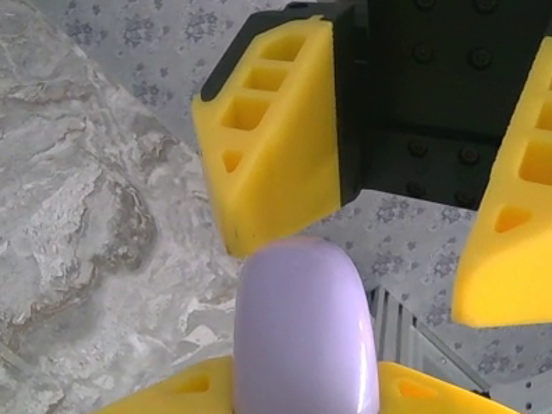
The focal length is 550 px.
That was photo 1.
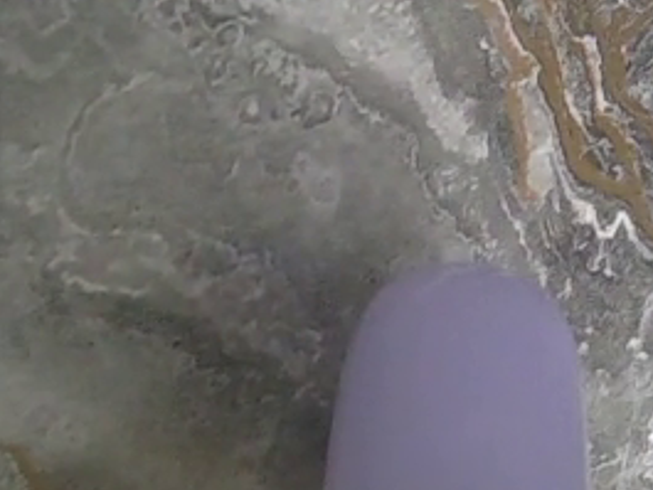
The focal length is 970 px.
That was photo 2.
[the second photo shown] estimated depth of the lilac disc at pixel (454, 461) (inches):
2.6
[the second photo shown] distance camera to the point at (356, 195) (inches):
4.2
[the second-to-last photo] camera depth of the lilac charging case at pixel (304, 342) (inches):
2.8
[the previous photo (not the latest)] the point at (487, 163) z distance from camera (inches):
6.3
